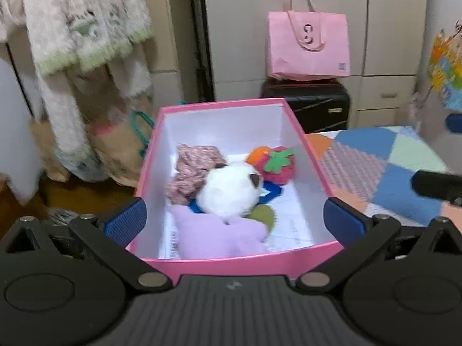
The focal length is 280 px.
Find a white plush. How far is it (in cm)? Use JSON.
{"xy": [229, 193], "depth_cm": 31.1}
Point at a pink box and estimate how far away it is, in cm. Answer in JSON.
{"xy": [240, 126], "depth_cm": 46.4}
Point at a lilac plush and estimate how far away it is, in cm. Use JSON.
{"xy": [203, 236], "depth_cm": 28.1}
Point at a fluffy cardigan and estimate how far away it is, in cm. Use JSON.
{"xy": [85, 7], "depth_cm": 72.4}
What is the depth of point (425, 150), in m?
0.47
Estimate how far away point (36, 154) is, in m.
1.22
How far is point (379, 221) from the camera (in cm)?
8.7
